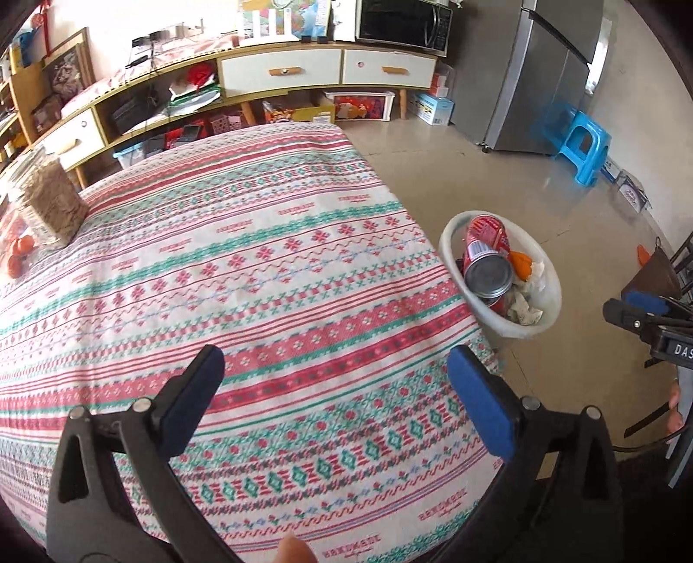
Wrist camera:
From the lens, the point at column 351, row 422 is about 16.3 centimeters away.
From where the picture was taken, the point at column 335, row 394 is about 17.5 centimeters away.
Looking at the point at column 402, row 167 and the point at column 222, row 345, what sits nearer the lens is the point at column 222, row 345.
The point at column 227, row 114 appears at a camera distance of 93.6 centimeters.
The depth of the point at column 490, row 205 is 82.7 centimeters.
